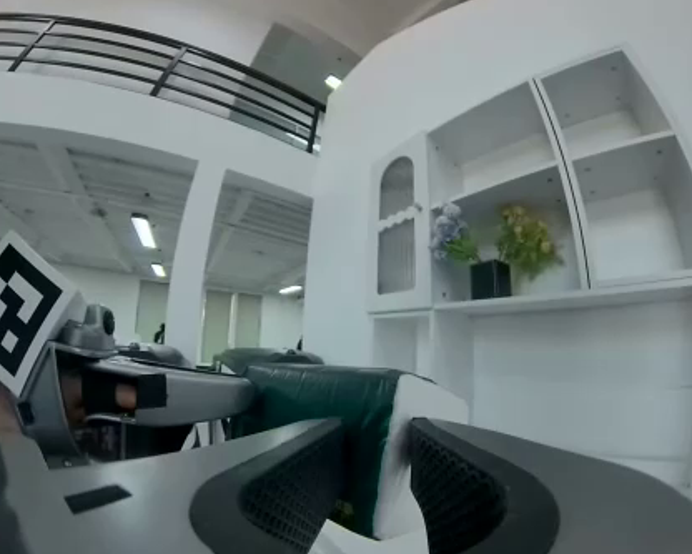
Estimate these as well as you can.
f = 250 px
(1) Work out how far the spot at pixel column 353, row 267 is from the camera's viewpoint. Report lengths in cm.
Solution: Around 148.4 centimetres.
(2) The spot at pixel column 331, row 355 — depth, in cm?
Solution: It's about 151.7 centimetres away.
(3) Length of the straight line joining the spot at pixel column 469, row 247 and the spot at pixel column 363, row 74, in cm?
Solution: I get 222.2 centimetres.
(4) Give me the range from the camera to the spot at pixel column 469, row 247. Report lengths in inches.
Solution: Roughly 25.6 inches from the viewpoint.
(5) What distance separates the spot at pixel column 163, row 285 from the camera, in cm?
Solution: Roughly 531.0 centimetres from the viewpoint.
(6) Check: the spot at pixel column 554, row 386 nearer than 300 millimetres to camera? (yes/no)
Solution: No.
